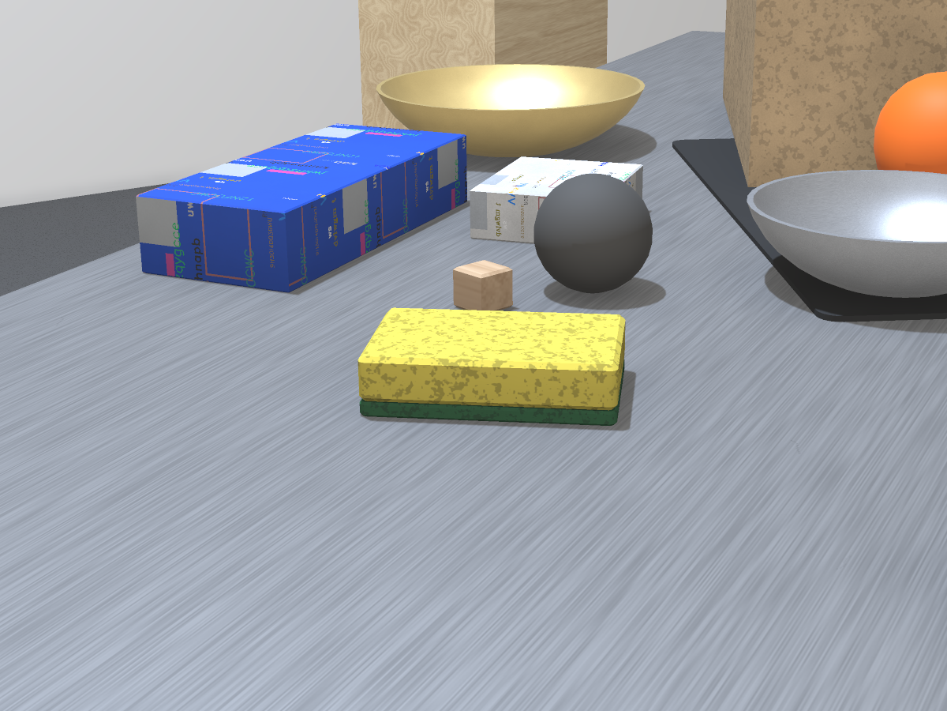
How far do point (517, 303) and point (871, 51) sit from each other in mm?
308

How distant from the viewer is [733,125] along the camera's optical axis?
3.579 feet

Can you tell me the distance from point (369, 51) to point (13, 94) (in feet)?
5.715

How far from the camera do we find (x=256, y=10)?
4.259 meters

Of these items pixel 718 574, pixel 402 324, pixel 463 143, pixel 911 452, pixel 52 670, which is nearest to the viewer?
pixel 52 670

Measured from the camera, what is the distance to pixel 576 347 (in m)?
0.609

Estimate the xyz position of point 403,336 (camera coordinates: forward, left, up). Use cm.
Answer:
(62.5, 2.8, 0.8)

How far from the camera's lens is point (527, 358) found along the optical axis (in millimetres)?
598

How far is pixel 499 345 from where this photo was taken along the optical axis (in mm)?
612

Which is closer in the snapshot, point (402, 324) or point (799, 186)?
point (402, 324)

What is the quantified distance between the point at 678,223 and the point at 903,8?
0.603 feet

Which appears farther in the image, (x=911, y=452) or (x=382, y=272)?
(x=382, y=272)

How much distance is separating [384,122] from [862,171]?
5.954 ft

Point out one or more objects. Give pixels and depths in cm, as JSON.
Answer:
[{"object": "sponge", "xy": [494, 366], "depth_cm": 59.5}, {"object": "bowl", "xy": [512, 94], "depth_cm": 114.7}]

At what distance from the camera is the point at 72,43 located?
4015 millimetres

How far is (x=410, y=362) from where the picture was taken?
60.0 cm

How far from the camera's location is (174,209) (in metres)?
0.778

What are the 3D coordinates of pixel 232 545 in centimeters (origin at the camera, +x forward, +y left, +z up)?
(50.6, 7.7, -6.1)
